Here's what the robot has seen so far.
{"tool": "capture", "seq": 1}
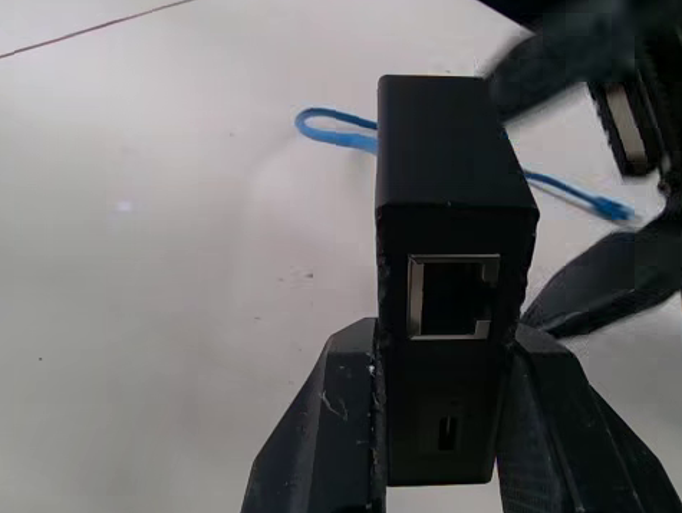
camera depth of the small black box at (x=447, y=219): 7cm
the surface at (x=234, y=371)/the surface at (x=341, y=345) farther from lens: The surface at (x=234, y=371)
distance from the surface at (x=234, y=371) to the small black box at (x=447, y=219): 14cm
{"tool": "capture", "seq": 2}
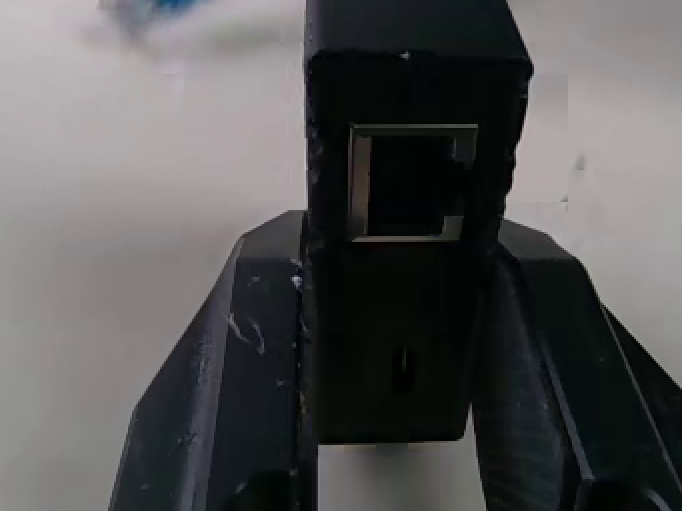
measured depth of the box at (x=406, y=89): 7cm
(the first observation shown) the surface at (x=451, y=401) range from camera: 9cm
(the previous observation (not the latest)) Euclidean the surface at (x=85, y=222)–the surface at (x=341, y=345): 18cm
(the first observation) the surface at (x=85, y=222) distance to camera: 23cm
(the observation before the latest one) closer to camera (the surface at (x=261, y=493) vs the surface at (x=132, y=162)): The surface at (x=261, y=493)
